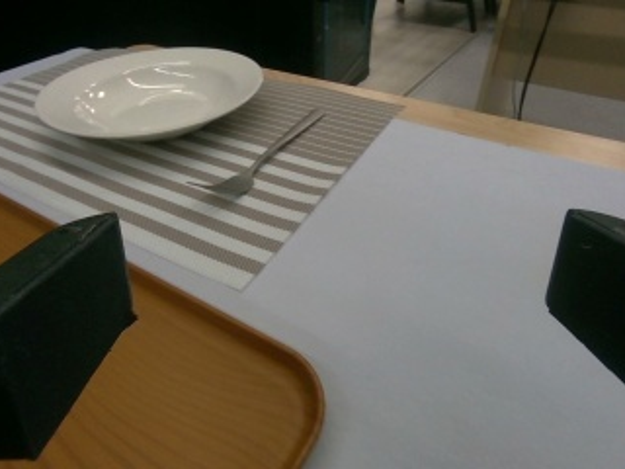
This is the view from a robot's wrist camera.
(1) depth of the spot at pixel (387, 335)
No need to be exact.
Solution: roughly 23 cm
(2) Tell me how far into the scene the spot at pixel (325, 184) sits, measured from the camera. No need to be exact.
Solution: roughly 34 cm
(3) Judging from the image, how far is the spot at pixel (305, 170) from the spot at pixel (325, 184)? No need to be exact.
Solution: roughly 3 cm
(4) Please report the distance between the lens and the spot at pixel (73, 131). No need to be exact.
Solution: roughly 34 cm
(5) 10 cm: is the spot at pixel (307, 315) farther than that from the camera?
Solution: yes
